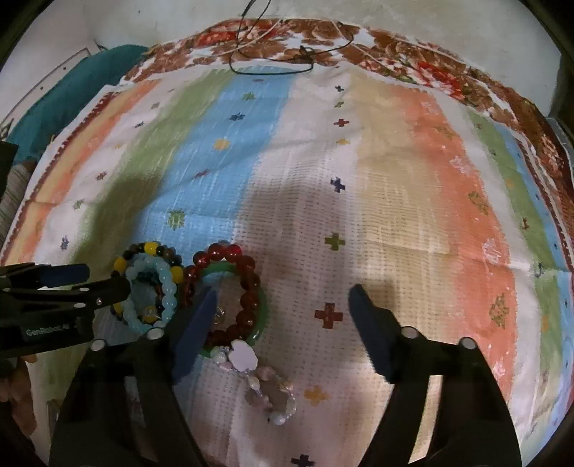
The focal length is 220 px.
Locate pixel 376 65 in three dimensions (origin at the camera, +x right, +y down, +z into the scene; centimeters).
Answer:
(21.6, -40.6, 38.2)

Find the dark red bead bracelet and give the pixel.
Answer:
(230,291)

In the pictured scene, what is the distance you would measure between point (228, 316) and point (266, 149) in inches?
6.68

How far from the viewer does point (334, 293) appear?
6.04 inches

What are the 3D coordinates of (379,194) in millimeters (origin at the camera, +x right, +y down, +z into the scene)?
(88, -39, 195)

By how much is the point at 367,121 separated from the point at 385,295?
8.98 inches

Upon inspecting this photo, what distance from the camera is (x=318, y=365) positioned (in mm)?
128

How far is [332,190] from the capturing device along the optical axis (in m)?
0.194

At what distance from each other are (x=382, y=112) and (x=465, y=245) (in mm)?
225

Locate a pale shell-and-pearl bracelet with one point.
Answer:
[267,388]

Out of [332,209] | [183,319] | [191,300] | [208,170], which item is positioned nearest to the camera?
[183,319]

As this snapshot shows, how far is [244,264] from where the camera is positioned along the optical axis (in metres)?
0.148

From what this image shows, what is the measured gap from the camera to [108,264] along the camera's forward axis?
16.8 cm

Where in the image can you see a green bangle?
[264,316]

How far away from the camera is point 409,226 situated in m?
0.178

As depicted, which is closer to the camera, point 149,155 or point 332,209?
point 332,209

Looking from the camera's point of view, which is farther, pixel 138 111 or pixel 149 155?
pixel 138 111

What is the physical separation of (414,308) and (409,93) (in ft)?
1.355

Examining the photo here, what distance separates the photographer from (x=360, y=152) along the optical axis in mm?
222

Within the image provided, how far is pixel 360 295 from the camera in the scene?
0.327ft
